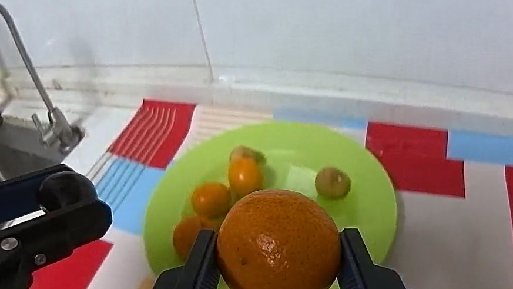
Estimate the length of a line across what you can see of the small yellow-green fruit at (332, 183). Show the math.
Actual span ≈ 3.2 cm
Opposite edges: (314, 183), (351, 183)
Span in pixels = 351 − 314 = 37 px
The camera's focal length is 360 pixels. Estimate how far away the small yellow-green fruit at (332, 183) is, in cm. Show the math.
Depth = focal length × actual span ÷ span in pixels = 360 × 3.2 ÷ 37 = 31.1 cm
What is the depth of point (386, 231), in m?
0.27
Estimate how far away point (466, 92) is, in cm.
33.0
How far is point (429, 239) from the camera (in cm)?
27.5
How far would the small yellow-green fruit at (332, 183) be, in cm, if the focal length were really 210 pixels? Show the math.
Depth = focal length × actual span ÷ span in pixels = 210 × 3.2 ÷ 37 = 18.2 cm
